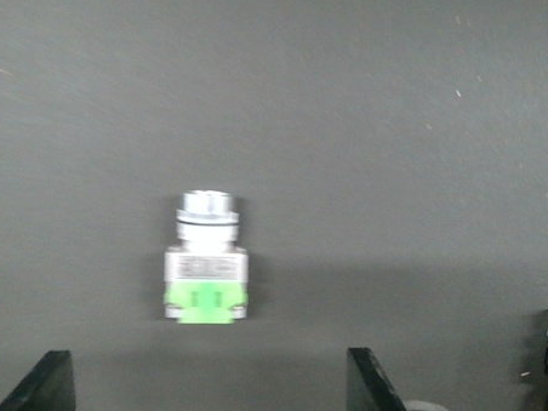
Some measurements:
What's the depth of the green button at 206,272 in this frame? [cm] A rough figure will do. Use a full sentence.
=> From the viewpoint of this photo, the green button at 206,272 is 23 cm away.
Gripper needs to face the green button at 206,272. What's the shift across and up/down? [cm] A rough figure will do. Use a full sentence.
=> The gripper is lined up with the green button at 206,272 once it moves 1 cm to the left and 2 cm up.
